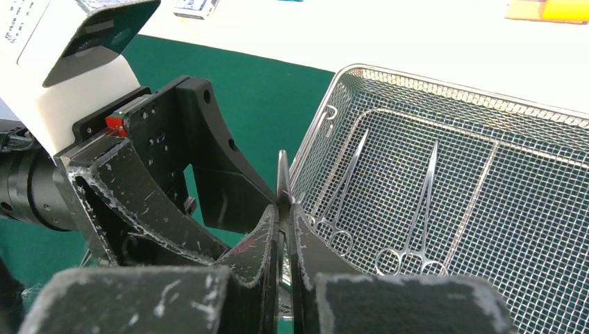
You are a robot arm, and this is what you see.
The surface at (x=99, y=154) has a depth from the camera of 0.108 m.
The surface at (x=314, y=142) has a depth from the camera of 0.336 m.
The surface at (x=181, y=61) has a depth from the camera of 0.555 m.
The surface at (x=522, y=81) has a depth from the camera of 0.335 m.
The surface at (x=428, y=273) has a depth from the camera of 0.312 m.
